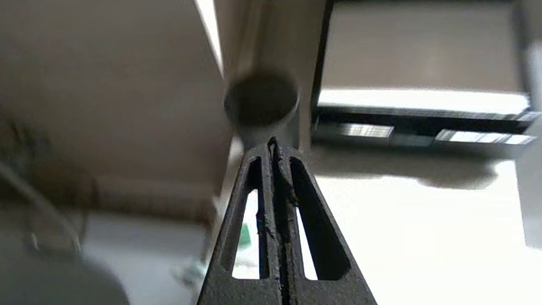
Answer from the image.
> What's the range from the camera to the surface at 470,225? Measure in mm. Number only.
417
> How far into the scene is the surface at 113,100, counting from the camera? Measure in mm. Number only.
525
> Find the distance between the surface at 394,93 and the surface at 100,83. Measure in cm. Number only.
35.2
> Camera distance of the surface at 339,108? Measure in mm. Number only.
434
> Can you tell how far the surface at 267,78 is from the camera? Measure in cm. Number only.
40.3
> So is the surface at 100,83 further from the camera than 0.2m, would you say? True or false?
true
